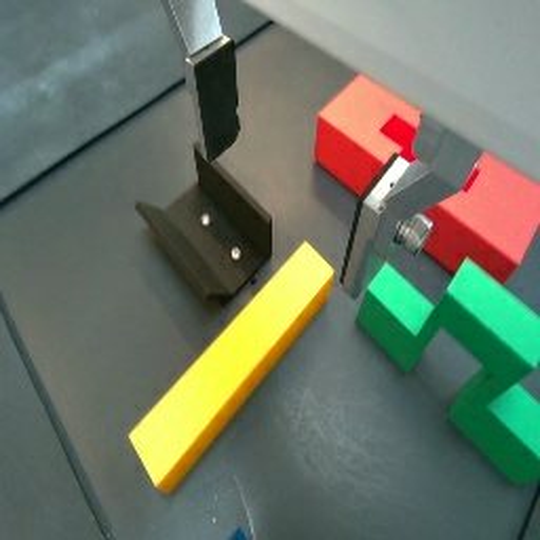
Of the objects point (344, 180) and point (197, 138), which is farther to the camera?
point (197, 138)

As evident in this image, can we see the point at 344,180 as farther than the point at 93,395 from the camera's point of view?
Yes

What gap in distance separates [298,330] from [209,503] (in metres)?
0.133

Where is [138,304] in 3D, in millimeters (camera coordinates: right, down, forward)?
(-129, 27, 337)

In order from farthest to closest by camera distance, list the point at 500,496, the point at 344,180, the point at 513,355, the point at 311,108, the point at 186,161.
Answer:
the point at 311,108 → the point at 186,161 → the point at 344,180 → the point at 500,496 → the point at 513,355

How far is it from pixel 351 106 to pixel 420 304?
0.199 m

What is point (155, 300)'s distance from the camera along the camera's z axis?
13.34 inches

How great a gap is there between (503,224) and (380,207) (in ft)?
0.900

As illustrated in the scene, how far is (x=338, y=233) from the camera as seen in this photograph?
0.374m

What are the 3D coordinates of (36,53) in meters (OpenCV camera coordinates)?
(-0.283, -0.202, 0.407)

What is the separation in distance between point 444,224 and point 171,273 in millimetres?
282

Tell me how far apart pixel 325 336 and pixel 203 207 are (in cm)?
17.8

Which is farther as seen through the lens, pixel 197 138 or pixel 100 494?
pixel 197 138

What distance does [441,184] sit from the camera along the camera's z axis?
9.4 cm

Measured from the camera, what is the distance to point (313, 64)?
51.7 cm

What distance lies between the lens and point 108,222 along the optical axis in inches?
15.09

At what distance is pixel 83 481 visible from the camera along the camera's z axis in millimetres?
267

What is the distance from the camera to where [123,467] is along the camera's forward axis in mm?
272

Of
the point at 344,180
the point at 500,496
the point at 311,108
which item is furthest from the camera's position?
the point at 311,108

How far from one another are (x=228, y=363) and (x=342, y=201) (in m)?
0.212

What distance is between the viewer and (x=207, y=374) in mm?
266

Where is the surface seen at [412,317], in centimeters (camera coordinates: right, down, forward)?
(12.6, 3.0, 27.8)

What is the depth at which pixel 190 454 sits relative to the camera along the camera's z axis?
0.252 metres
